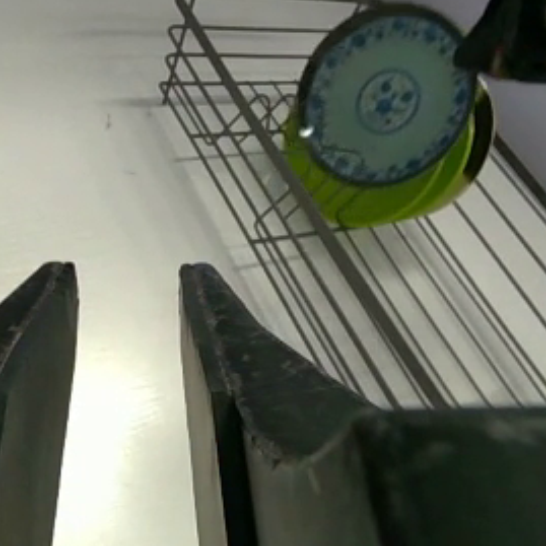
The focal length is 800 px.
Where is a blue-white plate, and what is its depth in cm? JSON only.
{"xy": [386, 102], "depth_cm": 61.2}
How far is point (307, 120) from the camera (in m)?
0.638
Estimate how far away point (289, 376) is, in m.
0.090
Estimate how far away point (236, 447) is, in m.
0.067
